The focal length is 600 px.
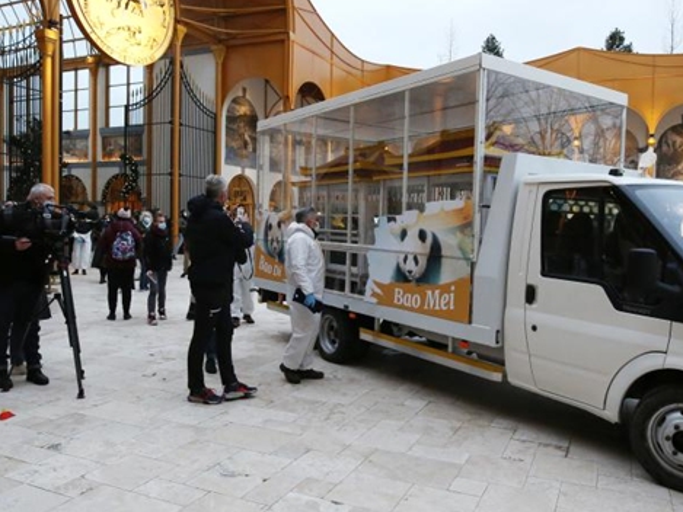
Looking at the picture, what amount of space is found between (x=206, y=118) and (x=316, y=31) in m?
5.00

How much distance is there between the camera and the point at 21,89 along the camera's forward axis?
950 inches

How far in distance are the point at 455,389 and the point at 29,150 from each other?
17889mm

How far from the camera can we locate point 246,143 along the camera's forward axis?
23586mm

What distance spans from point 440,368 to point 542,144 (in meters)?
2.84

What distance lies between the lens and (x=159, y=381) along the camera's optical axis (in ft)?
20.4

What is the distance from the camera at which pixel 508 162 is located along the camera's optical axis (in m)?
4.61

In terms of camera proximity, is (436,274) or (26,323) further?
(26,323)

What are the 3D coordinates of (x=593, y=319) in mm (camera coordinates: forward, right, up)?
(3884, 1706, -428)

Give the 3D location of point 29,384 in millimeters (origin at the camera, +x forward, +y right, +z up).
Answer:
(6177, -2949, -1244)

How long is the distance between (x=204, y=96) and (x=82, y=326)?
14086 mm

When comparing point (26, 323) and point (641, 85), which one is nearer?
point (26, 323)

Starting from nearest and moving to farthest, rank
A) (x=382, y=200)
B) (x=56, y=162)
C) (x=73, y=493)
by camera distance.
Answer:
1. (x=73, y=493)
2. (x=382, y=200)
3. (x=56, y=162)

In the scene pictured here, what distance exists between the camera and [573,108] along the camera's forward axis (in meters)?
5.46

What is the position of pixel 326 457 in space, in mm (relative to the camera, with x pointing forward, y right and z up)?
(4143, -90, -1387)

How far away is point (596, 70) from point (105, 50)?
18222 millimetres

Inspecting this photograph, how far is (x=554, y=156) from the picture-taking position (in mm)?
5455

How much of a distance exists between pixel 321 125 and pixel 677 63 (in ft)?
71.1

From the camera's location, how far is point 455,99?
521 cm

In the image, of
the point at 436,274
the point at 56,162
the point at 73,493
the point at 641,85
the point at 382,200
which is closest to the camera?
the point at 73,493

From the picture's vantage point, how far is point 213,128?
21406 millimetres

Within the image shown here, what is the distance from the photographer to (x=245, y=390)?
565 cm

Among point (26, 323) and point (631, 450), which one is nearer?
point (631, 450)
